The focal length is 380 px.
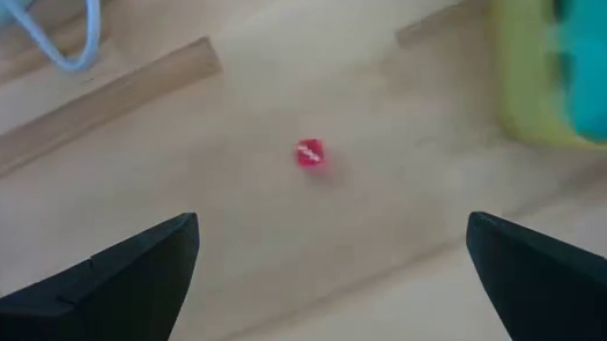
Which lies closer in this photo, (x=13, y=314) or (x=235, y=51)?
(x=13, y=314)

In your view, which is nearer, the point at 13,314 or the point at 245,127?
the point at 13,314

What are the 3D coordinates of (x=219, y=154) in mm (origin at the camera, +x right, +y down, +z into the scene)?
(-49, -9, 215)

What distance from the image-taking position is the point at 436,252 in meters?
0.207

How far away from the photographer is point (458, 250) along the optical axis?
206mm

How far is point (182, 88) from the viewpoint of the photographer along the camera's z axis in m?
0.216

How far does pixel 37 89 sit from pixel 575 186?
314 mm

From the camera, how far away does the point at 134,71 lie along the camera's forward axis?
0.218m

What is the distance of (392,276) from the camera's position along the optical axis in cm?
20.9

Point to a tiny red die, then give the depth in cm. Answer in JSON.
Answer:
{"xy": [310, 156], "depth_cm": 20.3}

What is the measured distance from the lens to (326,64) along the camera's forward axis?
20.9 centimetres

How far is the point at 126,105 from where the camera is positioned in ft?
0.719

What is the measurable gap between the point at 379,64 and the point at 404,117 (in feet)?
0.107

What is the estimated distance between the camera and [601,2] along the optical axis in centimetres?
12.4

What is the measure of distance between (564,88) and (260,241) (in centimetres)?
16.1

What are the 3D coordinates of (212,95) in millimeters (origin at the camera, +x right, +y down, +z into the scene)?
(-53, -43, 215)

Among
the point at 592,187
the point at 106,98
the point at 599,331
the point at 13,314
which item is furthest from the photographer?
the point at 106,98

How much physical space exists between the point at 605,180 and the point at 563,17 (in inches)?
4.24
